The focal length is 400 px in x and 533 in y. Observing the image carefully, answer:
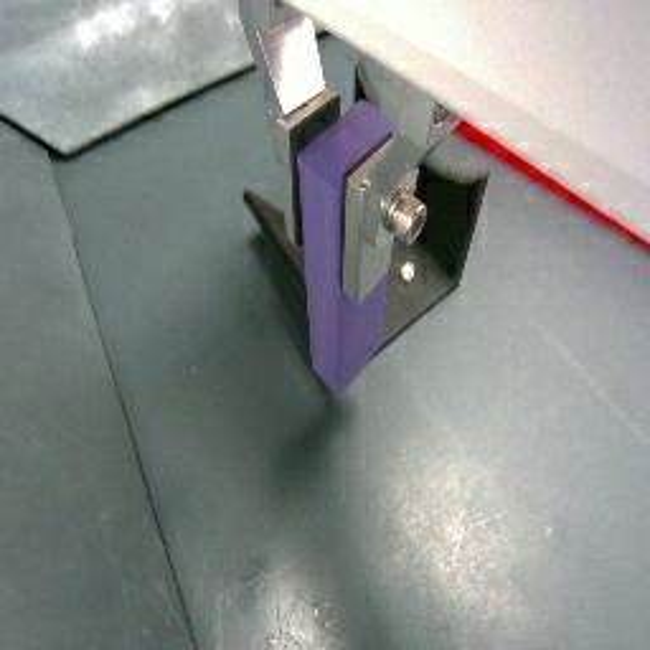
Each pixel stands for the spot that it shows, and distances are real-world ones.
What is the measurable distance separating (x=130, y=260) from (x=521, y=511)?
0.30 m

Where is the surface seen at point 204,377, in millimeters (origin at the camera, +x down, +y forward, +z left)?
(26, 259, 74)

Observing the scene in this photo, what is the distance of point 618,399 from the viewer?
0.24 metres

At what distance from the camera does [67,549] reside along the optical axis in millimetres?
176

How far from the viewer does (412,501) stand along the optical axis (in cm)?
21.7

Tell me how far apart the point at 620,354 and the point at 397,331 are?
142 mm

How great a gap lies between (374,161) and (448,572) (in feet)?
0.53

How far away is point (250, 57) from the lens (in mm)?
417

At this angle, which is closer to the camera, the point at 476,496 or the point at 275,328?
the point at 476,496

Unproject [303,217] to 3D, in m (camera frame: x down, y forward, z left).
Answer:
(-0.029, 0.141, 0.005)

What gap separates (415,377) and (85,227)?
0.28 meters

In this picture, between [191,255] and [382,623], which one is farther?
[191,255]

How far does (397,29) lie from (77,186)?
0.37 m

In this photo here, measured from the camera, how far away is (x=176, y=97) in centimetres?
39.6

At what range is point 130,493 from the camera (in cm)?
20.9

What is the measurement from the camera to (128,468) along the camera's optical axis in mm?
218

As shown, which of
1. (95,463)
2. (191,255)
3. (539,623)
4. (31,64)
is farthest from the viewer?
(31,64)

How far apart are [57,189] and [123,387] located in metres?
0.17

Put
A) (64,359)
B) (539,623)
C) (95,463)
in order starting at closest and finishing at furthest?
(539,623) < (95,463) < (64,359)

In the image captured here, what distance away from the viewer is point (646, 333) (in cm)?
25.6

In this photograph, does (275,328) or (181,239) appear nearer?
(275,328)

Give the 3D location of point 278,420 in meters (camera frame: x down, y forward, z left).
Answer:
(0.044, 0.243, 0.024)

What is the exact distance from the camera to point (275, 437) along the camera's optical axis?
23.7 cm
